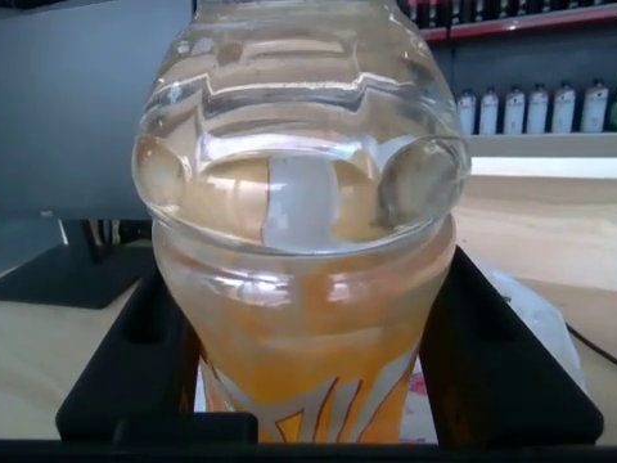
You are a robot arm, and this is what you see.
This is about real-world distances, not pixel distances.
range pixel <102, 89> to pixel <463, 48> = 173.6 cm
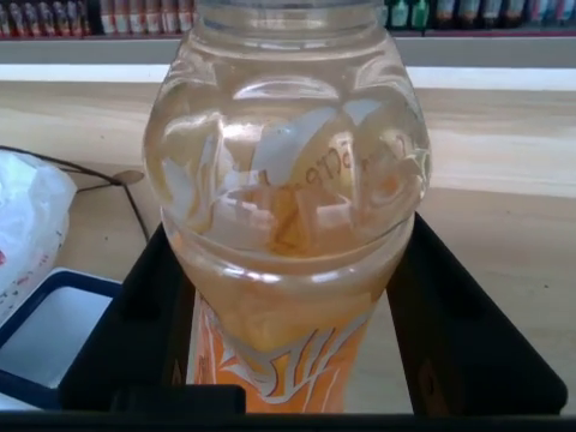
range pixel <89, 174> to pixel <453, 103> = 50.0 cm
